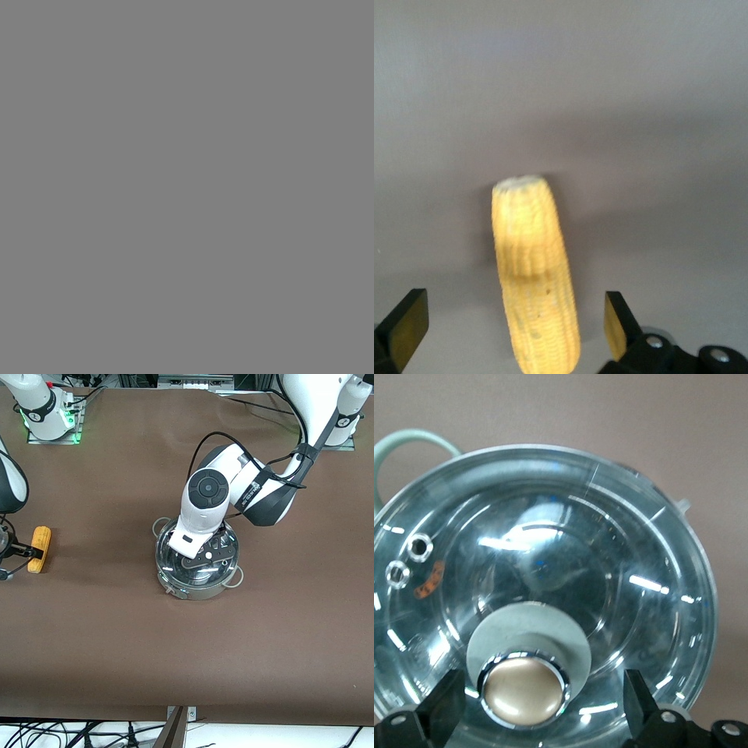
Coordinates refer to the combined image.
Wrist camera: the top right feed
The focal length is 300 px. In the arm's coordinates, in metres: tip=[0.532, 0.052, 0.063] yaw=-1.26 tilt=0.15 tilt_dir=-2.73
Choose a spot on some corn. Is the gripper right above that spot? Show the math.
Corn: pixel (533, 280)
Going straight down, the gripper lands at: (520, 271)
Error right in the image ≈ 0.007 m
Error up in the image ≈ -0.007 m
Image right, in the arm's axes = (cos(yaw), sin(yaw)) = (cos(-1.26), sin(-1.26)) = (0.306, -0.952)
Image up, in the arm's axes = (-sin(yaw), cos(yaw)) = (0.952, 0.306)
Move = error right × image right + error up × image up = 0.007 × (0.306, -0.952) + (-0.007) × (0.952, 0.306) = (-0.005, -0.009) m
New position = tip + move = (0.532, 0.052) + (-0.005, -0.009) = (0.527, 0.043) m
Distance to move = √((-0.005)² + (-0.009)²) = 0.010 m
Lined up (within 0.02 m)? 0.010 < 0.02, so yes
